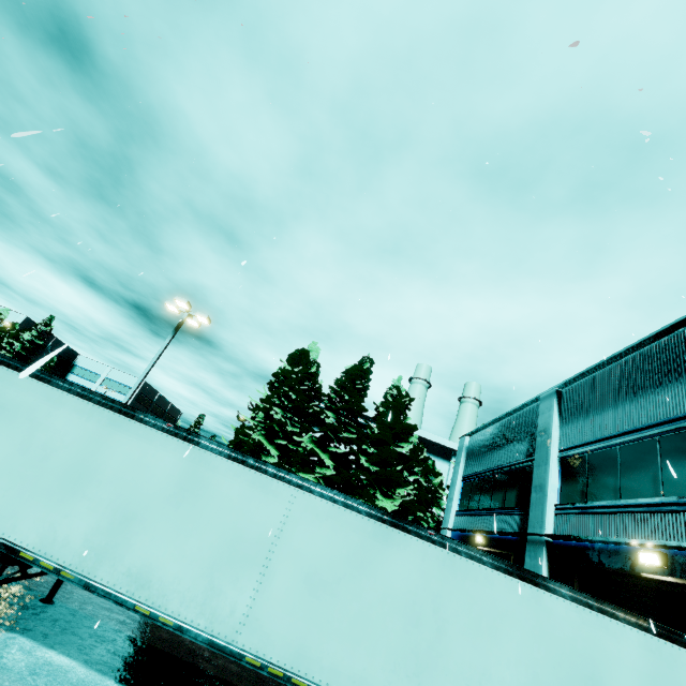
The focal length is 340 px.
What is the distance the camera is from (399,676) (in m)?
4.99

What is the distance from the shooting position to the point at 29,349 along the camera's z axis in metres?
48.1

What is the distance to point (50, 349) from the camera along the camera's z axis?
6775 centimetres

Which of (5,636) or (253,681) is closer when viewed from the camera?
(5,636)

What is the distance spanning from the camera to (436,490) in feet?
82.3

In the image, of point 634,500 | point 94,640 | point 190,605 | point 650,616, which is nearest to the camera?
point 190,605

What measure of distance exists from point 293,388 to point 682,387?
20.8 metres

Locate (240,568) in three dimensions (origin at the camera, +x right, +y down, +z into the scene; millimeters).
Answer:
(-1615, 3559, 5410)

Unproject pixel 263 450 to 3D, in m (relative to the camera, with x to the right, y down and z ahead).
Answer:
(-5.25, 7.09, 22.56)

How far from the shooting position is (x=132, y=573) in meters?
5.25

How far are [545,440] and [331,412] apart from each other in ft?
46.5

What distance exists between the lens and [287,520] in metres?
5.77

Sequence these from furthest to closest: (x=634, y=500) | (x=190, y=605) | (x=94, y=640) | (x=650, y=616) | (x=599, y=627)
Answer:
(x=634, y=500) → (x=650, y=616) → (x=94, y=640) → (x=599, y=627) → (x=190, y=605)

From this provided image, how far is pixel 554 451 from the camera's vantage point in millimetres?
11312

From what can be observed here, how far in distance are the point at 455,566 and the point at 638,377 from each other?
7.51 metres

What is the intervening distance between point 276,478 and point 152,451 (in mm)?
2236

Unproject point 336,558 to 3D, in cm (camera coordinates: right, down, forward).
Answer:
(-11, 351, 558)

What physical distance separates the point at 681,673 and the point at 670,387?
5.56 m

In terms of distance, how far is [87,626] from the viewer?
255 inches

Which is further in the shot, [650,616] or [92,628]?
[650,616]

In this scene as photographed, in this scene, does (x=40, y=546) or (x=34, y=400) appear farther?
(x=34, y=400)

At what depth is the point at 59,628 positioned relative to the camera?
6.05 meters

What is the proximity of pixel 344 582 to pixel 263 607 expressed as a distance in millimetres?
1279
